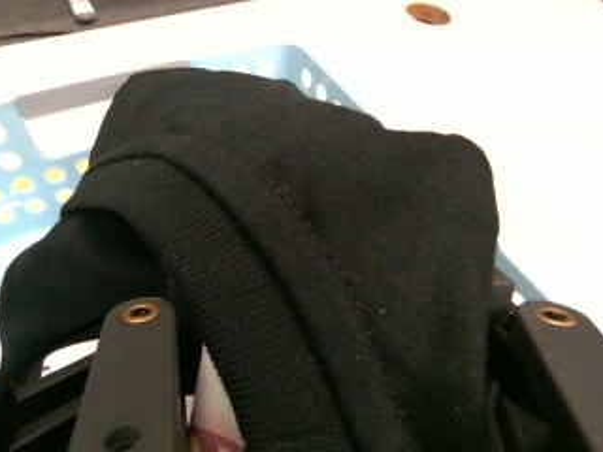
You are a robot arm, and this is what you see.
Prompt: How far off is point (342, 366) from whoever took this picture? Answer in centimetres. Just the number.
Response: 6.2

Prompt: Which sits closer to the camera, point (571, 98) or point (238, 255), in this frame?
Response: point (238, 255)

Prompt: Which one's nearer, point (485, 29) or point (266, 187)?
Response: point (266, 187)

Prompt: How far from the camera would you say point (176, 31) is? Answer in centimetres. Just the number.
Response: 36.2

Prompt: How far away does point (251, 402) sit from the point where this was shot? Answer in centimetres. Just the number.
Response: 6.2

